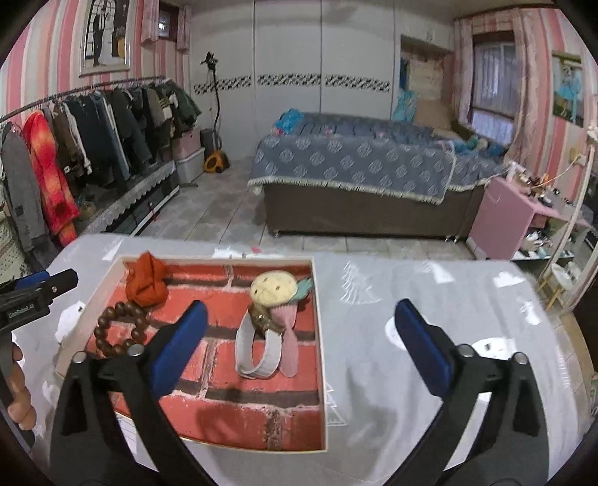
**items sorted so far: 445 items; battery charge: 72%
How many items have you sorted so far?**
I have sorted 445 items so far.

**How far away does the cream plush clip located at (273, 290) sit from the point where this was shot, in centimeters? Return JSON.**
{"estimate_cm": 25.4}

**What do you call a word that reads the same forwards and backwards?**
A palindrome

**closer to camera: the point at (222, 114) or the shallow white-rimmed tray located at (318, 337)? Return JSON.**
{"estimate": "shallow white-rimmed tray located at (318, 337)"}

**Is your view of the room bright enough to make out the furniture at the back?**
Yes, the room is lit well enough to make out the furniture at the back, though fine detail is soft.

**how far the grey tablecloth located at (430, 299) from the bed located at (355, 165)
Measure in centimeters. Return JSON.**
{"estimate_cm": 116.3}

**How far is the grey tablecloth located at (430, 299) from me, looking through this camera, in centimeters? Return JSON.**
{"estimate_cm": 27.5}

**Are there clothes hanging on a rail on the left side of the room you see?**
Yes, a row of clothes hangs from a rail on the left.

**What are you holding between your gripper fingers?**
Nothing, they're empty

